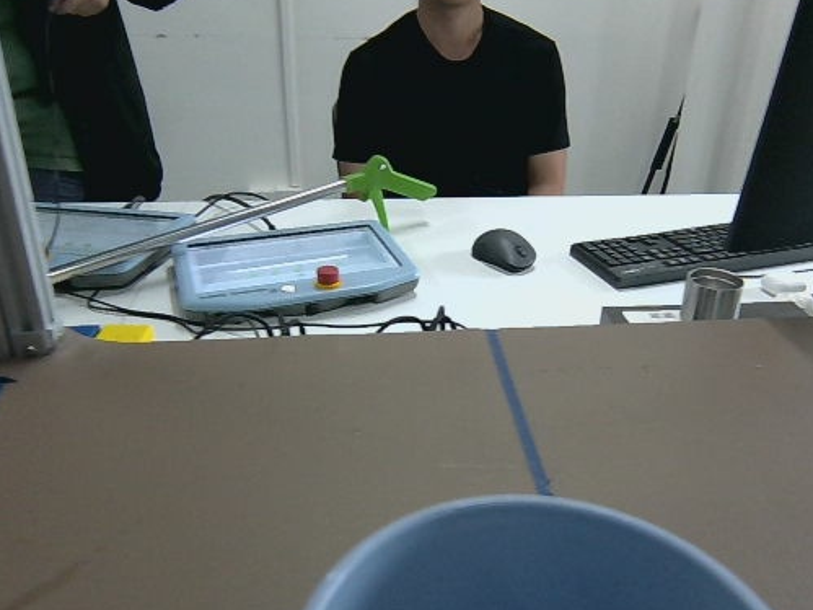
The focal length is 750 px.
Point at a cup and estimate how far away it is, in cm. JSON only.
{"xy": [711, 287], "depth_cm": 75.9}
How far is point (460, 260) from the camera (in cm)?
110.5
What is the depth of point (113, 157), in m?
1.51
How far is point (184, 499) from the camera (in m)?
0.48
